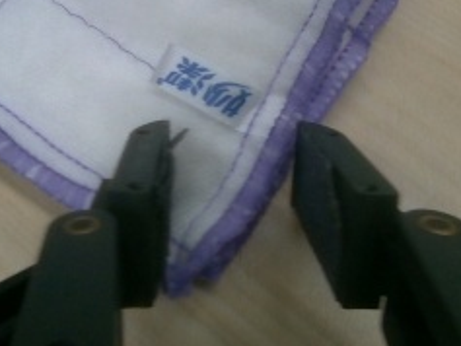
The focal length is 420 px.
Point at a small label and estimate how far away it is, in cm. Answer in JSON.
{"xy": [189, 78], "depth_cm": 11.6}
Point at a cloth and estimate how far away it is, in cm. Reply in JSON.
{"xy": [78, 14], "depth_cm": 12.7}
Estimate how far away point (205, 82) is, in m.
0.115
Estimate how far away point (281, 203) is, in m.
0.098
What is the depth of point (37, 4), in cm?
12.9
